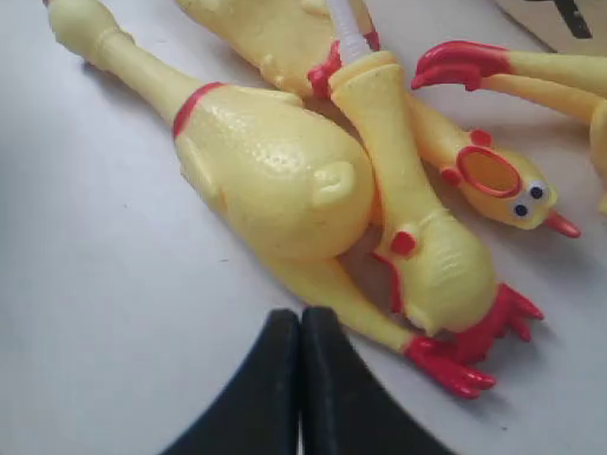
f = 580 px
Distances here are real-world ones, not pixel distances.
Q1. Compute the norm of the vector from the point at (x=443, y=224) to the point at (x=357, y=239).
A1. approx. 1.9 inches

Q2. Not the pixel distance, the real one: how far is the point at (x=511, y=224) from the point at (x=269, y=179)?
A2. approx. 5.1 inches

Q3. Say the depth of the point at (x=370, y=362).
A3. approx. 12.8 inches

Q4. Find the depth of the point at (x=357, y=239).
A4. approx. 12.5 inches

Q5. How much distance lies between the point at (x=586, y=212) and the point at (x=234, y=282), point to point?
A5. approx. 8.2 inches

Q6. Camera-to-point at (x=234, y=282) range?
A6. approx. 13.7 inches

